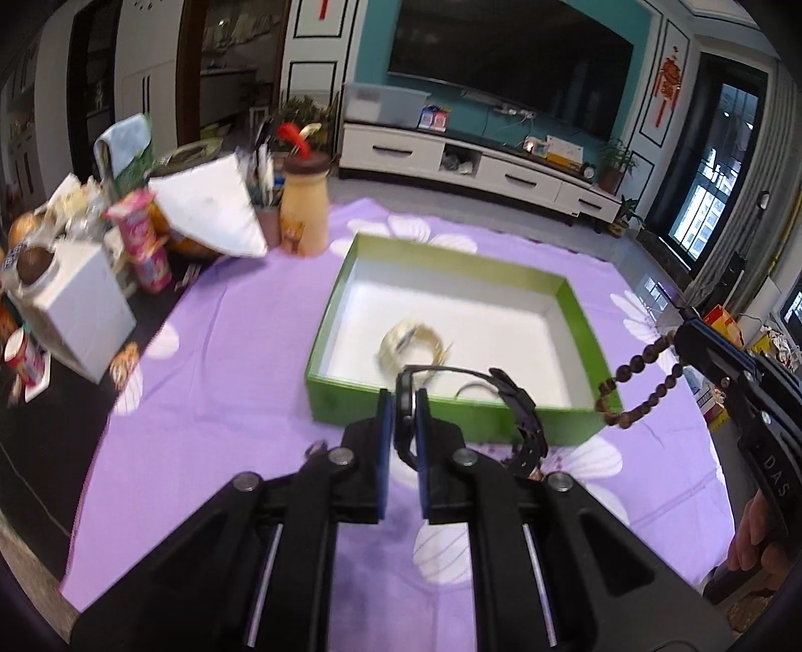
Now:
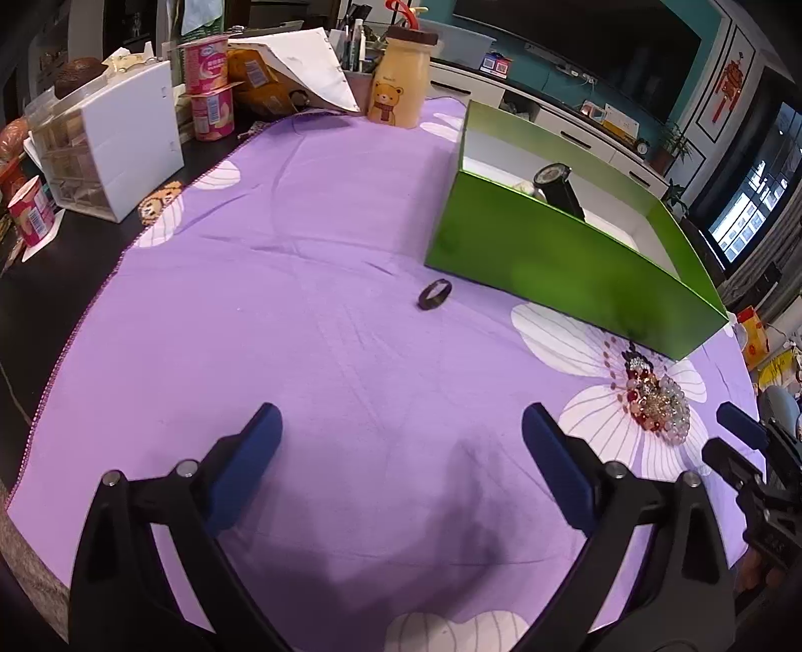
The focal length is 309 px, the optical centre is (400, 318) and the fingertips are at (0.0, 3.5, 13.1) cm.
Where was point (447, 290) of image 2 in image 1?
[323, 448]
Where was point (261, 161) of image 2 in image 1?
[193, 323]
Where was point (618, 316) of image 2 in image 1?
[500, 430]
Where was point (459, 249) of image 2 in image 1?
[339, 404]
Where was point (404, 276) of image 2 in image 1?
[296, 436]
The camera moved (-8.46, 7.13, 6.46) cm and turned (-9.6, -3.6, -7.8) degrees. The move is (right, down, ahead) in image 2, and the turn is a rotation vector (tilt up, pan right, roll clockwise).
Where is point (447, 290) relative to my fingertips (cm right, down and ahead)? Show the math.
Match in image 1: (323, 448)
Lens distortion: too large to triangulate
Depth by eye ≈ 18.2 cm
Right of the camera = (x - centre x) · depth / focal length = (447 - 400) · 18.2 / 309 = 2.8 cm
Down from the camera = (y - centre y) · depth / focal length = (290 - 318) · 18.2 / 309 = -1.6 cm
Offset = (right, down, depth) - fingertips = (2.8, -1.6, 18.2) - (0.0, 3.5, 13.1) = (2.8, -5.1, 5.1) cm
Would closing now pinch that exact spot? no
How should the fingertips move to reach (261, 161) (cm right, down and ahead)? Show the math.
Match in image 1: (193, 323)
Lens distortion: too large to triangulate
Depth by eye ≈ 23.9 cm
Right of the camera ≈ -13.0 cm
Down from the camera ≈ -14.6 cm
Offset = (right, down, depth) - fingertips = (-13.0, -14.6, 23.9) - (0.0, 3.5, 13.1) = (-13.0, -18.1, 10.8) cm
Would closing now pinch that exact spot? no
